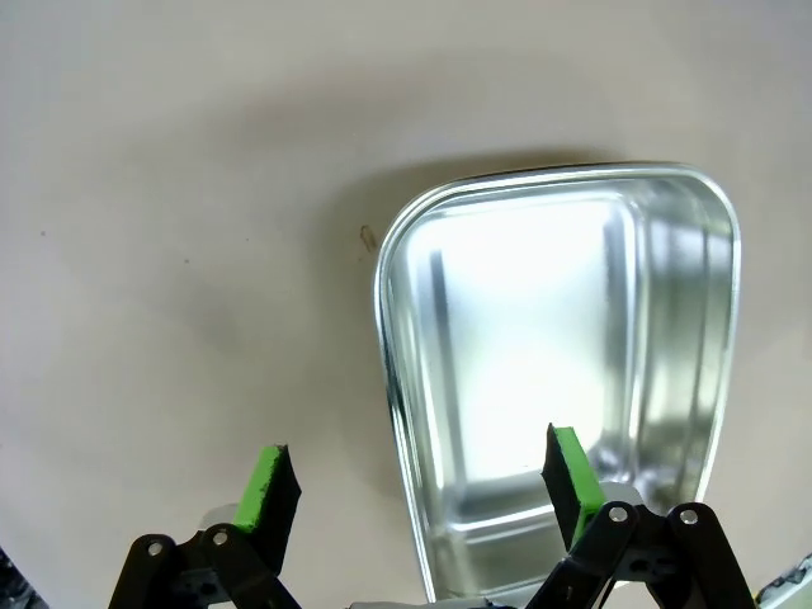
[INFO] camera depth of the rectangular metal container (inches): 7.4
